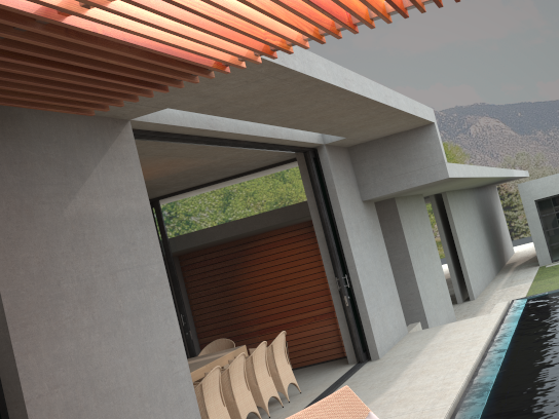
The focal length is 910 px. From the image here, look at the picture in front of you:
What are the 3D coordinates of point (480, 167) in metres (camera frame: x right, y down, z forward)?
(4.37, -0.90, 19.45)

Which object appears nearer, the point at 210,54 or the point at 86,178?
the point at 210,54

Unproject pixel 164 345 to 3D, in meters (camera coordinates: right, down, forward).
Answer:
(-0.89, 1.07, 7.42)

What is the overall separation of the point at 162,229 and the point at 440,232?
427 inches

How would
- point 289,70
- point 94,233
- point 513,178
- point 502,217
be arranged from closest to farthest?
point 94,233 < point 289,70 < point 513,178 < point 502,217

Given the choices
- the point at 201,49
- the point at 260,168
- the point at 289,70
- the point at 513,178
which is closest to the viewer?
the point at 201,49

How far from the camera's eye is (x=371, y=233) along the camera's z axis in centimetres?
1491

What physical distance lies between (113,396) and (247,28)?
2.92 m

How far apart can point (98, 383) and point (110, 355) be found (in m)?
0.28

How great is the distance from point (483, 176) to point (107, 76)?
15295 mm

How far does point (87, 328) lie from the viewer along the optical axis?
6.46 meters

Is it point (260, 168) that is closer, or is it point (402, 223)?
point (260, 168)

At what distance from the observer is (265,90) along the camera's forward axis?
7978 mm

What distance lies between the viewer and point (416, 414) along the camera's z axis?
8977 millimetres

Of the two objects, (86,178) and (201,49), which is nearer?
(201,49)

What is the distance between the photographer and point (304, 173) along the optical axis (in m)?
13.7

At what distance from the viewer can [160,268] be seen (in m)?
7.67

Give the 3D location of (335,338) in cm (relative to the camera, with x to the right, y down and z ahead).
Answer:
(113, 256, 1827)

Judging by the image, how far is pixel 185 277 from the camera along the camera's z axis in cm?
1925

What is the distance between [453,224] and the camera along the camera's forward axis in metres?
24.1

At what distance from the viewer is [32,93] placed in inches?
212

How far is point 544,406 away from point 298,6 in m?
4.68

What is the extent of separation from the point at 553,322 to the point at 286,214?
4.95 meters
